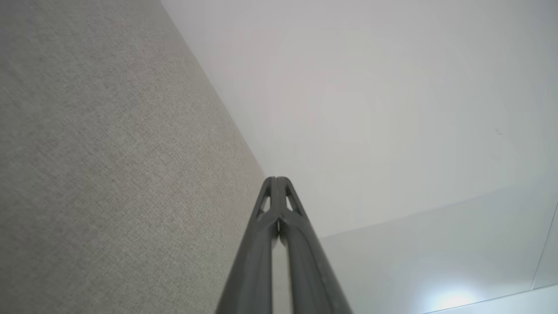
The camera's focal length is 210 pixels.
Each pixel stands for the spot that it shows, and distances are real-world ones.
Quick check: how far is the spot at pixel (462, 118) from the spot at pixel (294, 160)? 472 millimeters.
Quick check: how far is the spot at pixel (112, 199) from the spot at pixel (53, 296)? 66 millimeters.
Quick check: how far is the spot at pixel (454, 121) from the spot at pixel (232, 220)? 626 millimeters.
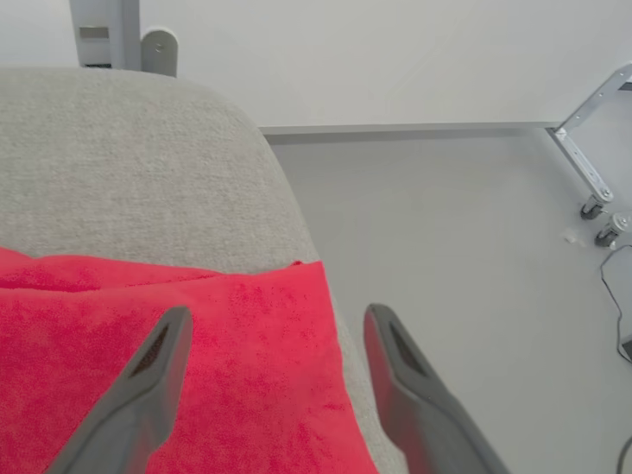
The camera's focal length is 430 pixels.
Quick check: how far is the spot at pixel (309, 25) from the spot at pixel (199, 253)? 448 millimeters.
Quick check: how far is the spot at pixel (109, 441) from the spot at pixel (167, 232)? 222 millimeters.
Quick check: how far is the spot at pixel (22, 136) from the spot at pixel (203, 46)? 329 millimeters.
